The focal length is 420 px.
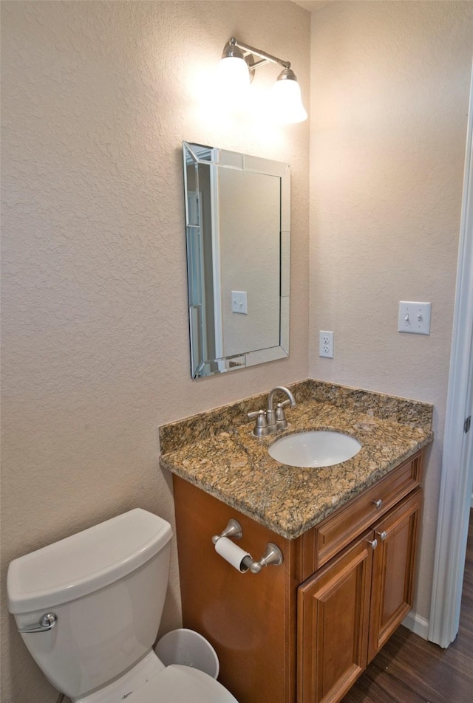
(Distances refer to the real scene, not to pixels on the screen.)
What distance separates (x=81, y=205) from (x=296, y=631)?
1272 millimetres

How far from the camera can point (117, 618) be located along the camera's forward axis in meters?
1.07

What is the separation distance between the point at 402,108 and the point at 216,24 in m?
0.69

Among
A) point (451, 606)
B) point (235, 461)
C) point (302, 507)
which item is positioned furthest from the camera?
point (451, 606)

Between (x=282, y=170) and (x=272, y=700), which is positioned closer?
(x=272, y=700)

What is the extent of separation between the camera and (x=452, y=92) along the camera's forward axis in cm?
135

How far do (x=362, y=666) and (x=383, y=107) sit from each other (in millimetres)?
1943

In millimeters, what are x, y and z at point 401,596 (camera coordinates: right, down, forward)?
(630, 934, 1584)

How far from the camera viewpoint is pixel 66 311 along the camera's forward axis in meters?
1.10

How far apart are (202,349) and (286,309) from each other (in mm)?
479

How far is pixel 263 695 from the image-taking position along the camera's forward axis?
1.21 meters

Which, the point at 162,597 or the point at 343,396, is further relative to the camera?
the point at 343,396

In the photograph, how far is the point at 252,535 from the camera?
3.77 feet

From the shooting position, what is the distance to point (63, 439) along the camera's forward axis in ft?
3.72

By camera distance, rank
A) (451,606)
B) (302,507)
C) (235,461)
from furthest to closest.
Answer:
(451,606) → (235,461) → (302,507)

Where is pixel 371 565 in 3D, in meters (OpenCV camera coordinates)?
(0.44, 0.69, 1.35)

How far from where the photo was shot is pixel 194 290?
1393mm

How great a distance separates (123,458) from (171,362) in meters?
0.33

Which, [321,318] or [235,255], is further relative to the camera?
[321,318]

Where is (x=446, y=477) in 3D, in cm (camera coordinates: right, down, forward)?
(77, 46, 152)

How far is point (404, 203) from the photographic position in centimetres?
150

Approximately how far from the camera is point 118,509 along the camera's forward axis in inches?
50.5

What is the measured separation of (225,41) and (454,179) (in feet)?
2.91
